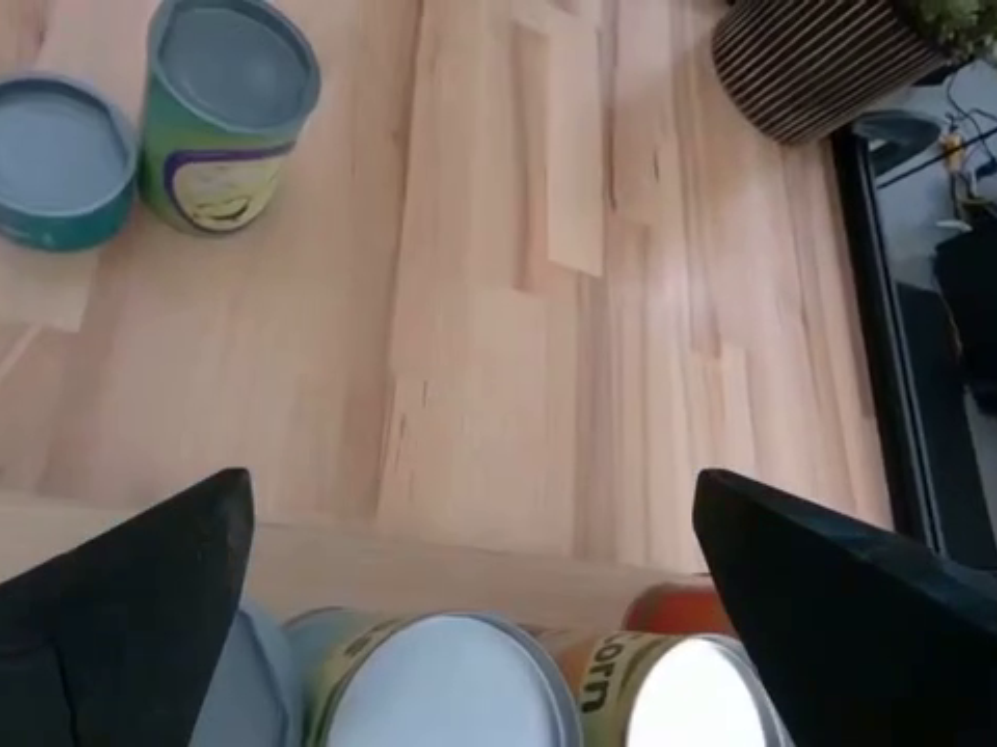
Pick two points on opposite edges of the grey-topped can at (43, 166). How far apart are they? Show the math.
Real size ~ 7.1 cm
Opposite edges: (35, 247), (54, 76)
Apparent size = sqrt((54 - 35)**2 + (247 - 76)**2) = 172 px
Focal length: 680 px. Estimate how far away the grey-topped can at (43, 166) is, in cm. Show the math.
Depth = focal length * real size / apparent size = 680 * 7.1 / 172 = 28.1 cm
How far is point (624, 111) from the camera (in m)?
0.475
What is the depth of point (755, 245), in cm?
49.5
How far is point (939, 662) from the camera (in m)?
0.063
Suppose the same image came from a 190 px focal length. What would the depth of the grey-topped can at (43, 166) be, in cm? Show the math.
Depth = focal length * real size / apparent size = 190 * 7.1 / 172 = 7.8 cm
